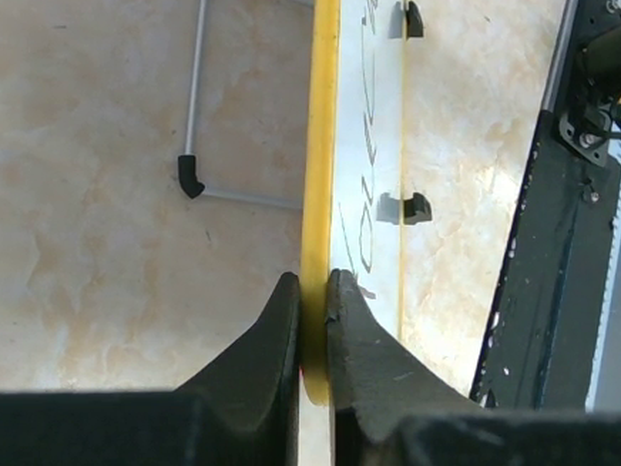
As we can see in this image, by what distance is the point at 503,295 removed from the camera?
1.607 feet

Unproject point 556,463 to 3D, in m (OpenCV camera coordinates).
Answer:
(0.013, 0.012, 0.032)

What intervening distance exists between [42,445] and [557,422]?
0.027m

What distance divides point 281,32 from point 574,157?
310 mm

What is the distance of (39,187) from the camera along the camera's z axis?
12.75 inches

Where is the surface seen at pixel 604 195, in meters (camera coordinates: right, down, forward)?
(0.279, -0.035, 0.577)

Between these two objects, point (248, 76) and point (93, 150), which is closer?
point (93, 150)

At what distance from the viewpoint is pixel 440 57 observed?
19.65 inches

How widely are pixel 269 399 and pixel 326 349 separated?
0.071 ft

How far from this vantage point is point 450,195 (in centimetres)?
47.9

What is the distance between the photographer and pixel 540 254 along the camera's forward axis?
51.9 centimetres

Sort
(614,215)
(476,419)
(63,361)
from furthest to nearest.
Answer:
(614,215) → (63,361) → (476,419)

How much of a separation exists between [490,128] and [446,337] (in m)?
0.184

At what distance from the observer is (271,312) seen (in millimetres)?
115

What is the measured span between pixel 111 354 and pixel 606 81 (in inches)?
19.53

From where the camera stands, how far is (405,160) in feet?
1.508

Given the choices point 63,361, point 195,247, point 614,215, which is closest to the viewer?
point 63,361

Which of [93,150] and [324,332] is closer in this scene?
[324,332]

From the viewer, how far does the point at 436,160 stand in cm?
47.7

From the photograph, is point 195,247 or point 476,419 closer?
point 476,419

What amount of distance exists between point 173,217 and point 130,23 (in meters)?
0.120

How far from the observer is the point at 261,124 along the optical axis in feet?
1.307

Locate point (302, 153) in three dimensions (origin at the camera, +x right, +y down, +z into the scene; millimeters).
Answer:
(-5, -54, 412)
